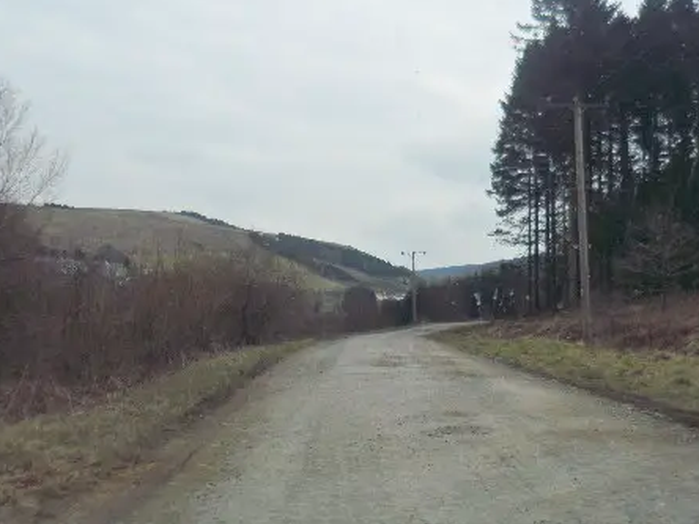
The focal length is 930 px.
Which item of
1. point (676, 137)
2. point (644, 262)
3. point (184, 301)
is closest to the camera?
point (184, 301)

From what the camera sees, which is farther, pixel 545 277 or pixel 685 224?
pixel 545 277

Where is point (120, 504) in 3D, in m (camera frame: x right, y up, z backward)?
(-2.01, -2.14, -8.58)

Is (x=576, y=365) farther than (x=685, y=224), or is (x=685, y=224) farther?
(x=685, y=224)

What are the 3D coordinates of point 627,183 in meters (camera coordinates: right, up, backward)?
(14.51, 4.09, -47.12)

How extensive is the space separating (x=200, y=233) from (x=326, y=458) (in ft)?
128

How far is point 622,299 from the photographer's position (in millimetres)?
43039

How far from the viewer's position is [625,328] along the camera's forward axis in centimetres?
3028

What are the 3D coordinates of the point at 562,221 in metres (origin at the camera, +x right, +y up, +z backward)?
(11.83, 2.26, -50.44)

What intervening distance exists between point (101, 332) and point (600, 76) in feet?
89.9

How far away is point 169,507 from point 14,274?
17.2 m

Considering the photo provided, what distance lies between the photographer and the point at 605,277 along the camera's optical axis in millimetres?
50321

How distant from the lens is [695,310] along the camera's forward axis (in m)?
30.6

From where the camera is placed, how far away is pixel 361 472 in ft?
30.8

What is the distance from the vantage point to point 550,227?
52.4 meters

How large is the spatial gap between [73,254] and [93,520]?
64.2 ft

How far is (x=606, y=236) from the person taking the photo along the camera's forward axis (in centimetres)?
4631

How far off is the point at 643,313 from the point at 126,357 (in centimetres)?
1959

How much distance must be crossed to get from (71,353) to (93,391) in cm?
260

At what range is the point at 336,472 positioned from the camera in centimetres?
946

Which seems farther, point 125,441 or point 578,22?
point 578,22

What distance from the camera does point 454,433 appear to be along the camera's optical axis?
1209 cm

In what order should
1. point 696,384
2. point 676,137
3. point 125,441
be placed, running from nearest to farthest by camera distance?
point 125,441
point 696,384
point 676,137
